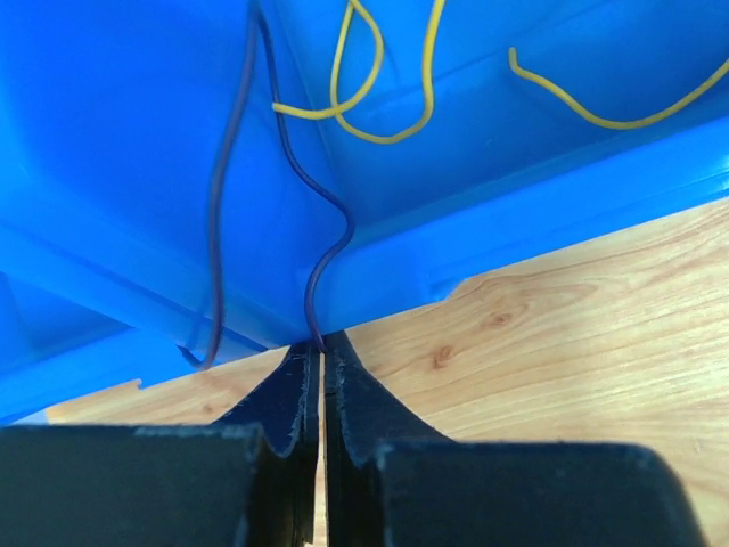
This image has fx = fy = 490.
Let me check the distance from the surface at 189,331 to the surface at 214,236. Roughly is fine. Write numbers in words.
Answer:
two centimetres
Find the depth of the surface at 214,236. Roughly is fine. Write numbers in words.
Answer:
nine centimetres
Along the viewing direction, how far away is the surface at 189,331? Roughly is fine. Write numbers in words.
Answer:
nine centimetres
